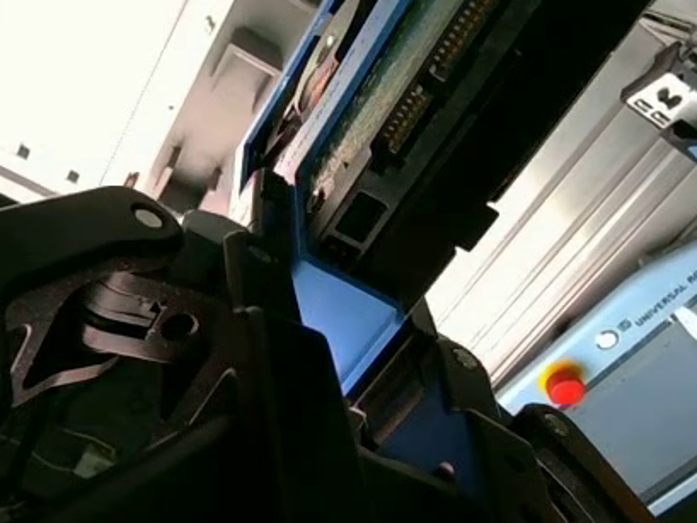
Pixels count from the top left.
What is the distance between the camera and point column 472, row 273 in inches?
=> 22.4
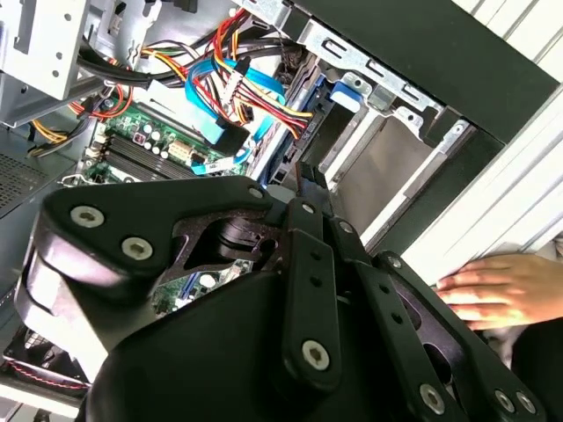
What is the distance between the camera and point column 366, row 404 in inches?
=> 2.7
